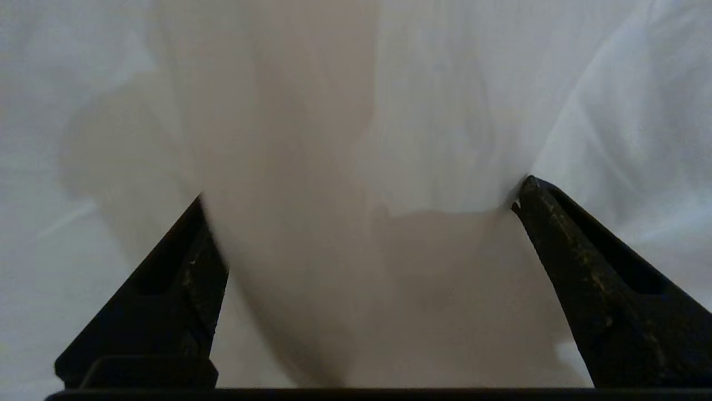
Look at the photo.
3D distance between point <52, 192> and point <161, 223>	4 cm.
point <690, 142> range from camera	13 cm.
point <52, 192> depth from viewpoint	11 cm.
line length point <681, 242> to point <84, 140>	21 cm.
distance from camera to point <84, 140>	11 cm.
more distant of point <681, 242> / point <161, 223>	Point <681, 242>.
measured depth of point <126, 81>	11 cm.
